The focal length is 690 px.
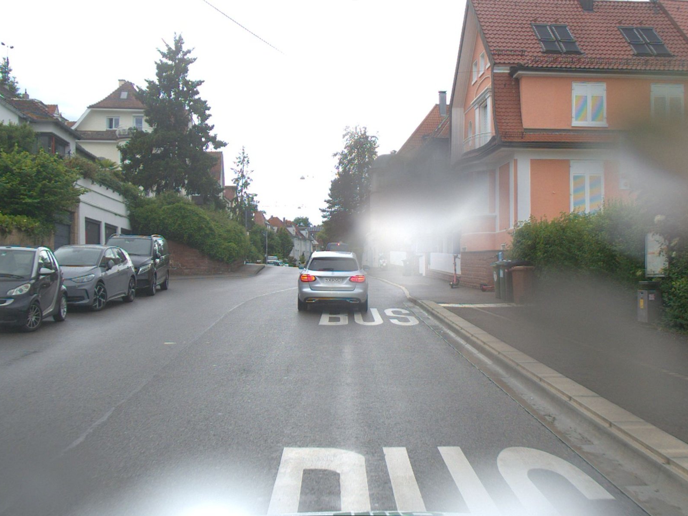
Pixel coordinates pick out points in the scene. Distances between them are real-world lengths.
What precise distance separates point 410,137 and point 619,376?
2107 inches

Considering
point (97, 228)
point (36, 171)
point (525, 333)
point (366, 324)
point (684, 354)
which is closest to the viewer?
point (684, 354)

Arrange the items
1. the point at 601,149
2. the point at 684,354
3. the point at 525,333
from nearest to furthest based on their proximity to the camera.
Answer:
1. the point at 684,354
2. the point at 525,333
3. the point at 601,149

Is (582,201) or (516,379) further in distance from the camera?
(582,201)

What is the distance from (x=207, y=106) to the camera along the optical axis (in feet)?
153

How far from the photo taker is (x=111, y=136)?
2545 inches

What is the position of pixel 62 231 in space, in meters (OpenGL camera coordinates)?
(-10.46, 0.94, -25.90)

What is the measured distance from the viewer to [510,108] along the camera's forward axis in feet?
93.2

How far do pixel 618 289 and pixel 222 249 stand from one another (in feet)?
93.0

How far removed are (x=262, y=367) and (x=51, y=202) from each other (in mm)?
19490

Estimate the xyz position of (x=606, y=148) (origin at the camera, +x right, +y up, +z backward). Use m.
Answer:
(10.66, 4.22, -28.03)

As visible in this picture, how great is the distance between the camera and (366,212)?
69442 mm

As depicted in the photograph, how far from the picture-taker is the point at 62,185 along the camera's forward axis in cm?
2531

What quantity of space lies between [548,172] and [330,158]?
43547mm

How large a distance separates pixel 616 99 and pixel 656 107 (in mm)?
1761

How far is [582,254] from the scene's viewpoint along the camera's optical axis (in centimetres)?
1577

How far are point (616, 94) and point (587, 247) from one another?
50.6ft

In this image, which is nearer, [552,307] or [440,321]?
[440,321]

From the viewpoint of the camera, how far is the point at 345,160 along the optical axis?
70.0m

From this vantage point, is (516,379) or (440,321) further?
(440,321)

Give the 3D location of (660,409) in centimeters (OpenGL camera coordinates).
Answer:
(275, -125, -601)

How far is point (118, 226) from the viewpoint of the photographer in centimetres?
3608

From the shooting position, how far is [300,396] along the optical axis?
24.5ft
